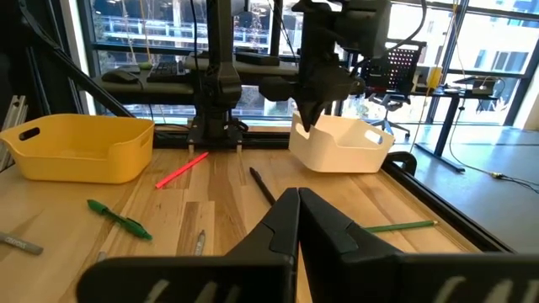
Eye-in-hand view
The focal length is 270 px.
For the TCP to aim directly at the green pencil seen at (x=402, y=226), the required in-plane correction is 18.1 cm right and 19.2 cm down.
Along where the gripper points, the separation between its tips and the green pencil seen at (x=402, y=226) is 24.6 cm.
